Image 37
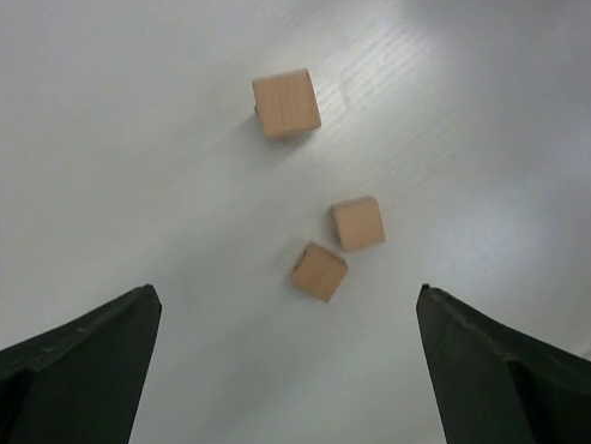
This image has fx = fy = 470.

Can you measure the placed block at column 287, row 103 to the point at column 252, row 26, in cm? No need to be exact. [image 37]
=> ~8 centimeters
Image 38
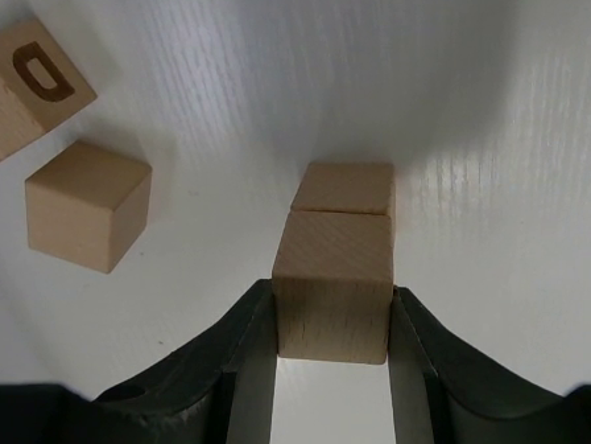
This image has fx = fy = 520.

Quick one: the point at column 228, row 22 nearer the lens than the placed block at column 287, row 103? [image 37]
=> no
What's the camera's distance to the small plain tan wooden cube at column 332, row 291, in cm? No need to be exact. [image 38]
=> I'd estimate 13 centimeters.
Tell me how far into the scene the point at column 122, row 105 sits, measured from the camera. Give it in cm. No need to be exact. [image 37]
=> It's about 33 centimeters away.
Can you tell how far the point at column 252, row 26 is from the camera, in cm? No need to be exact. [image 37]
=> Roughly 32 centimeters from the viewpoint.
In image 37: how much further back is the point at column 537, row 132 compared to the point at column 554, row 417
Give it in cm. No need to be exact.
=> Something like 26 centimeters.
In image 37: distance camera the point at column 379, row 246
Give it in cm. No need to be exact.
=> Depth: 34 centimeters.
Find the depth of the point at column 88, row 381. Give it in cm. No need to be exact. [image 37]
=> 10 centimeters from the camera.
